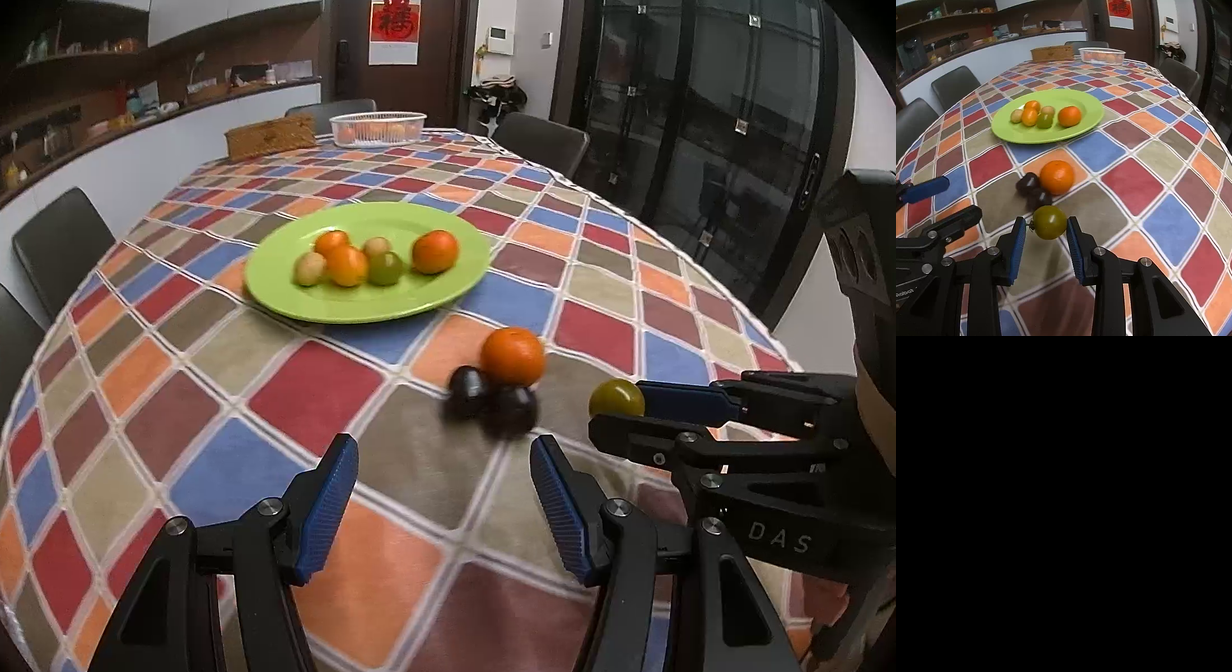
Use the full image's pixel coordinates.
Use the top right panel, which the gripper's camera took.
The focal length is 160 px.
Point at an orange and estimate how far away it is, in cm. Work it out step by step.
Location: (1056, 177)
Edges: (1043, 165), (1071, 188)
Size in the image = √((1071 - 1043)² + (188 - 165)²) = 36 px
Real size ≈ 3.9 cm
Distance from the camera = focal length · real size / size in the image = 160 · 3.9 / 36 = 17.3 cm
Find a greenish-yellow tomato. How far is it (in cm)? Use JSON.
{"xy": [1049, 222], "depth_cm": 11.0}
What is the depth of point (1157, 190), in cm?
16.6
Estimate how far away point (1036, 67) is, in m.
0.69
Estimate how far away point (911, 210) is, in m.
0.21
